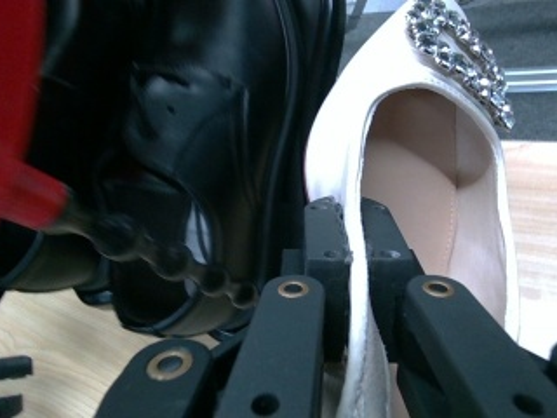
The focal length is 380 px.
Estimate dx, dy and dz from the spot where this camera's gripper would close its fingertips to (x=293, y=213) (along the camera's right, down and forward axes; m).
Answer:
(-0.008, -0.003, 0.148)

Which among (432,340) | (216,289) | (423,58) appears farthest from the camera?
(216,289)

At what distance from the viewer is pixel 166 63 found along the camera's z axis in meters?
0.228

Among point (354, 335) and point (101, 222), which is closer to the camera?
point (354, 335)

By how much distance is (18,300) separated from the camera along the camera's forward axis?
22.89 inches

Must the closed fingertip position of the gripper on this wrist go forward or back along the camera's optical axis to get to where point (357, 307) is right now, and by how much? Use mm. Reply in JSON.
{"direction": "back", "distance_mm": 33}

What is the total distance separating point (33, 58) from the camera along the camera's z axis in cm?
9.7

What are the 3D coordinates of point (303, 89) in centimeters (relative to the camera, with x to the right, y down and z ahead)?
(1.7, -7.9, 25.0)

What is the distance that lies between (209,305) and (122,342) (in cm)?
30.2

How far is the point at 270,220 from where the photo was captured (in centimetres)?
24.6

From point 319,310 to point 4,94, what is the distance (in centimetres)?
8.8

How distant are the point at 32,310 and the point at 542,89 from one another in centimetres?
132.5

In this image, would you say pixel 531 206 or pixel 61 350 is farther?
pixel 61 350

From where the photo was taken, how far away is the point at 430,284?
7.1cm

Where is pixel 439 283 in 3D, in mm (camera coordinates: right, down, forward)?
(31, 14, 71)

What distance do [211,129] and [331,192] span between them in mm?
116

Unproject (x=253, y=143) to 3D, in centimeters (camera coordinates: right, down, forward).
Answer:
(-1.5, -4.0, 23.1)

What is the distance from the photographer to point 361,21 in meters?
1.500

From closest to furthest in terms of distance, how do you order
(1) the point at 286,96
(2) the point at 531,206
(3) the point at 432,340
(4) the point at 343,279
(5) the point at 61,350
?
(3) the point at 432,340
(4) the point at 343,279
(1) the point at 286,96
(2) the point at 531,206
(5) the point at 61,350

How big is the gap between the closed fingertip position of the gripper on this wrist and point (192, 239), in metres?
0.119

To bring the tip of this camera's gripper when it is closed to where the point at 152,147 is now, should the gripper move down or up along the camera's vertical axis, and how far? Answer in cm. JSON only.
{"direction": "up", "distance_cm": 4.0}

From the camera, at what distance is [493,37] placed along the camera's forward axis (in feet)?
3.963

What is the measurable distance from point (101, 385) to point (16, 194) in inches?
16.50

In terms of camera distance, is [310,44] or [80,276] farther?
[80,276]

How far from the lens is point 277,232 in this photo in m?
0.253

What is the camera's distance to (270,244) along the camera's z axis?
24.7 centimetres

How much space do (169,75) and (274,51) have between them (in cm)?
6.6
